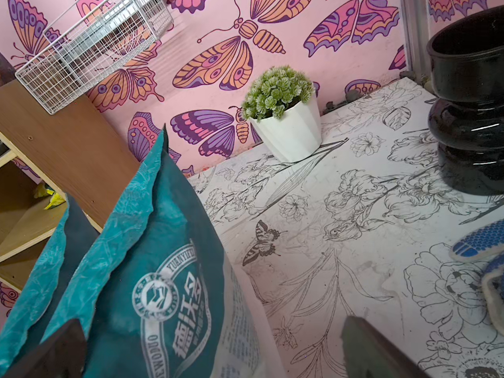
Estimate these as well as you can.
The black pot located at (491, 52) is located 33.3 centimetres from the end effector's fingertips.
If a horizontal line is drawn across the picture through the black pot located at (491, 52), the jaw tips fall below it.
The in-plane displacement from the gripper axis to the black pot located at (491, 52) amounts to 25.0 centimetres right and 7.7 centimetres up.
